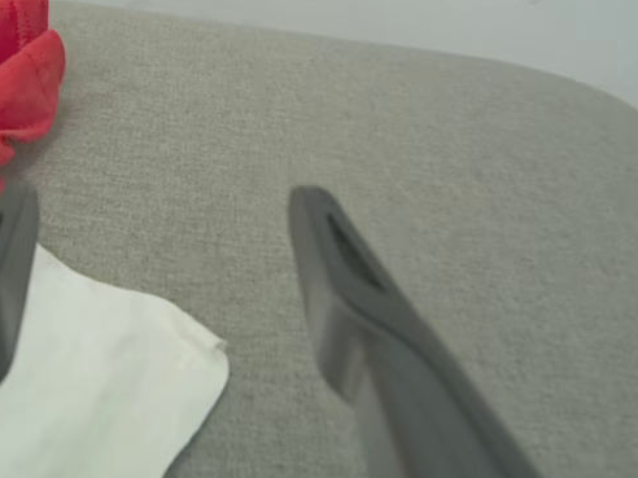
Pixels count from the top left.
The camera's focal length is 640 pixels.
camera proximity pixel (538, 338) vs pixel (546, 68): pixel (538, 338)
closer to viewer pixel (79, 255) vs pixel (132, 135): pixel (79, 255)
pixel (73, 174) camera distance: 9.5 inches
